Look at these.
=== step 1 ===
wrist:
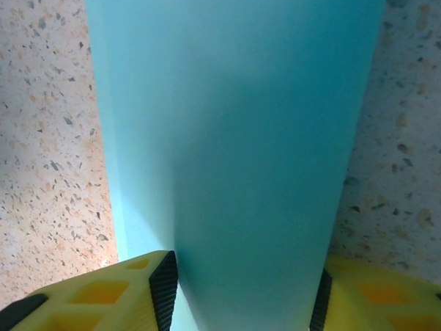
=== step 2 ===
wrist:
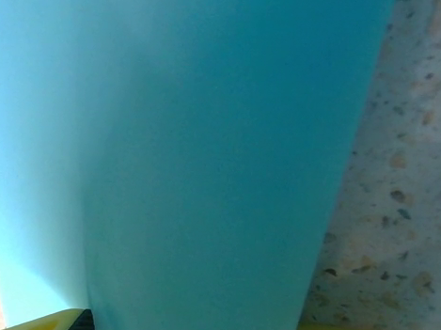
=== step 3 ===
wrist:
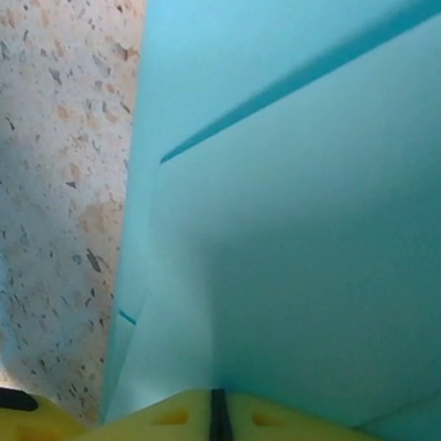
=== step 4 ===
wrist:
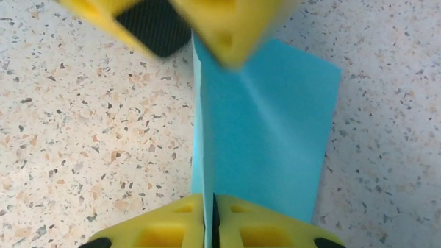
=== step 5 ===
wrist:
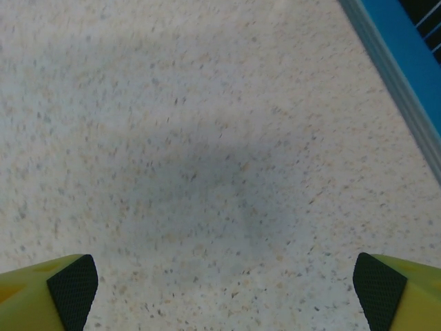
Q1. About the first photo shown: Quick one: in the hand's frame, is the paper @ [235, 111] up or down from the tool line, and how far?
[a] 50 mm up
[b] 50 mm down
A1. a

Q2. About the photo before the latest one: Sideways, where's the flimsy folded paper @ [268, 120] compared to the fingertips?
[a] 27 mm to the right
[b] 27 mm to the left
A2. a

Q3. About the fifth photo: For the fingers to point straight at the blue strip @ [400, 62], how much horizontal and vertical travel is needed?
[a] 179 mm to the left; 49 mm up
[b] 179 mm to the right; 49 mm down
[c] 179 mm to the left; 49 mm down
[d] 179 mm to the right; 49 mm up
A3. d

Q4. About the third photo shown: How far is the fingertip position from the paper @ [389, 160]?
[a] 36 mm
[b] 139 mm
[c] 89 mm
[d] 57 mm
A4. d

